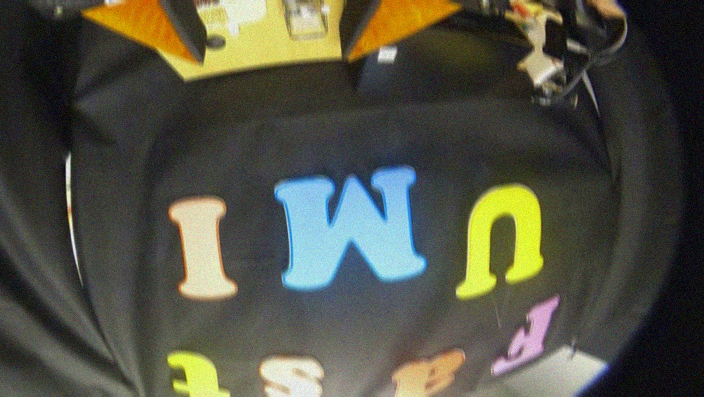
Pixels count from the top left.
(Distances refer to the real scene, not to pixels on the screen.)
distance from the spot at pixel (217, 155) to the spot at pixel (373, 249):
44.6 centimetres
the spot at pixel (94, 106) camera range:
47.5 centimetres
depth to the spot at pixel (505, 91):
64.2 centimetres
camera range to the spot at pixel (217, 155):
58.5 centimetres
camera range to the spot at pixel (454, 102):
64.7 centimetres
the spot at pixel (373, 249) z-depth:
63.0 centimetres
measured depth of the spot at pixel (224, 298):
59.2 centimetres
